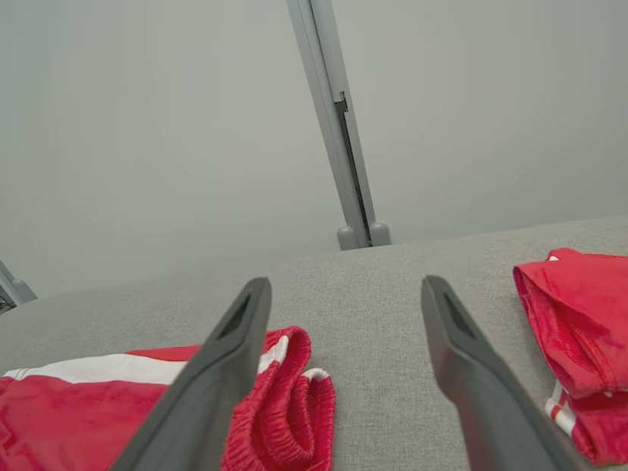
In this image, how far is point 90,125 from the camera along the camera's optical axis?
0.82 m

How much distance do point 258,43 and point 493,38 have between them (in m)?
0.39

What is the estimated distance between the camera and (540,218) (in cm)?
71.1

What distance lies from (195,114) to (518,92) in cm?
59.5

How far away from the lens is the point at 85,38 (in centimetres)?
72.9

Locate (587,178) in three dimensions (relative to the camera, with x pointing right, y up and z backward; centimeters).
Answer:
(50.6, 10.6, -65.9)

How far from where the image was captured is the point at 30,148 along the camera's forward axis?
34.49 inches

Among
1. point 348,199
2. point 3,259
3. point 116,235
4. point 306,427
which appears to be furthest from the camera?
point 3,259

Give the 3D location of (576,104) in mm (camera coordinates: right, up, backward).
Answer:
(443, 222, -607)

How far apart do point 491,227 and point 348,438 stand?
0.64 metres

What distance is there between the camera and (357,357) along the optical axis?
28.6 centimetres

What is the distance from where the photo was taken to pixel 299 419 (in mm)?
220

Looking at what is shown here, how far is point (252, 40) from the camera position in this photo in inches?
26.41

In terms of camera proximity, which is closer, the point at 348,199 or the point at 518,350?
the point at 518,350

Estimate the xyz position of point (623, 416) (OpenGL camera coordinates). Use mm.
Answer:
(164, -95, -178)

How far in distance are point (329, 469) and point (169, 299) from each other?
0.33m

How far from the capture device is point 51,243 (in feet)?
3.32

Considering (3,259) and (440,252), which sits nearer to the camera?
(440,252)

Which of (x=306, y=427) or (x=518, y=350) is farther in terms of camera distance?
(x=518, y=350)

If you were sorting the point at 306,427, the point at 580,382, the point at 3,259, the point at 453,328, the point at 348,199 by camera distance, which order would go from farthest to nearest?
the point at 3,259
the point at 348,199
the point at 306,427
the point at 580,382
the point at 453,328

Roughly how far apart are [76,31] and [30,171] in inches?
14.50

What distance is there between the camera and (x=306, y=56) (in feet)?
2.18

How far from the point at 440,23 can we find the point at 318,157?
309 mm
